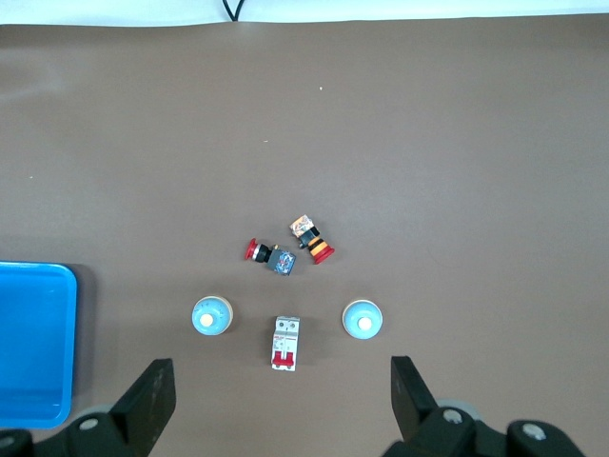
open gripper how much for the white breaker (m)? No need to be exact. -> 0.04 metres
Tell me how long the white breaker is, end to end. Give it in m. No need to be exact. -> 0.08 metres
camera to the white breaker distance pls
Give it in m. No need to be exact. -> 0.57 metres
